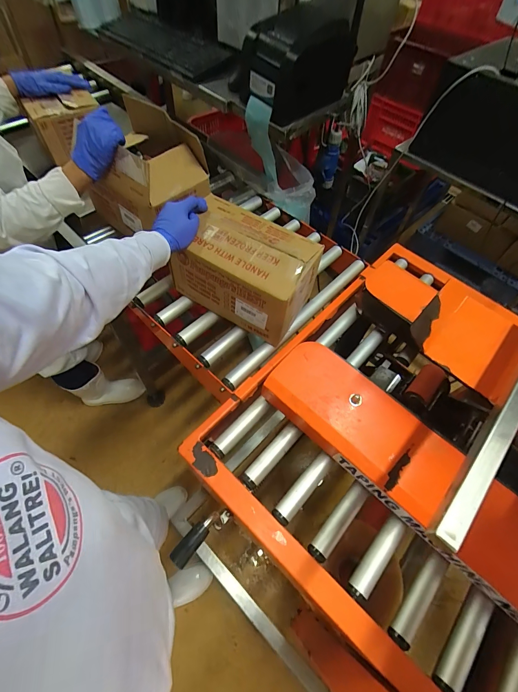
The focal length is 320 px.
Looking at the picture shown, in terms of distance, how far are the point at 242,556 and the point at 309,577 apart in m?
0.803

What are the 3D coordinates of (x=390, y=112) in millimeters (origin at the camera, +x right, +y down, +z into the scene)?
(764, -1357, 1861)

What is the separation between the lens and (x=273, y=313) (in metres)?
0.576

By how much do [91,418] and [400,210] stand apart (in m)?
2.032

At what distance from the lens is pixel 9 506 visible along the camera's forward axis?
7.15 inches

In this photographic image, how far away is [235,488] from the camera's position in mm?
538

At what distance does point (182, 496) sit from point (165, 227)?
1.042 meters

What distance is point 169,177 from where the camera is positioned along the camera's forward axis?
2.125ft

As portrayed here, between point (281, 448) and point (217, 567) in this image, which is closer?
point (281, 448)

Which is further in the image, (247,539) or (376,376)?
(247,539)

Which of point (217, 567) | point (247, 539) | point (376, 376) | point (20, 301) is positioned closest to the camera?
point (20, 301)

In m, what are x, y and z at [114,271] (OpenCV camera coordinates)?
(-0.192, -0.100, 0.425)

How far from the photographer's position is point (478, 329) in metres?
0.477

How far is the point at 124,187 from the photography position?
25.25 inches

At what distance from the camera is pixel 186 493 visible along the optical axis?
123.9 centimetres

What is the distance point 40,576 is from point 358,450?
0.428 m

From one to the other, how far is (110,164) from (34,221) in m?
0.187

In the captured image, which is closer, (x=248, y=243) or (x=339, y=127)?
(x=248, y=243)

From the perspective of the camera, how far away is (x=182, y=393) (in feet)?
4.853

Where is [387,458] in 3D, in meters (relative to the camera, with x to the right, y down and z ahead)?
(0.198, 0.173, 0.493)

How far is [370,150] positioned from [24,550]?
95.98 inches

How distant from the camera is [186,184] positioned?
2.228 ft

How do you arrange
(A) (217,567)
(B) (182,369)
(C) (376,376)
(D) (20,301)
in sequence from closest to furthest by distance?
(D) (20,301), (C) (376,376), (A) (217,567), (B) (182,369)
